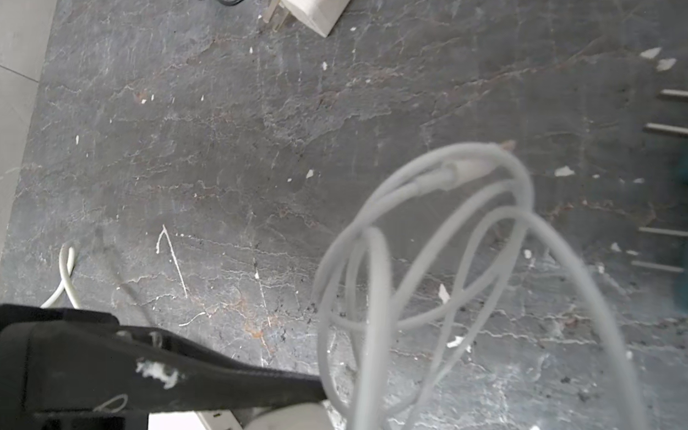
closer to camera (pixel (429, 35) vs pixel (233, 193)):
pixel (429, 35)
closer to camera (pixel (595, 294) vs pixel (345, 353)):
pixel (595, 294)
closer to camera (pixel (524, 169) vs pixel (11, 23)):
pixel (524, 169)
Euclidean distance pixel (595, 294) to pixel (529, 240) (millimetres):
33
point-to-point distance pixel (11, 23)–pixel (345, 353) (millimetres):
659
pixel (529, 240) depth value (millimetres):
198
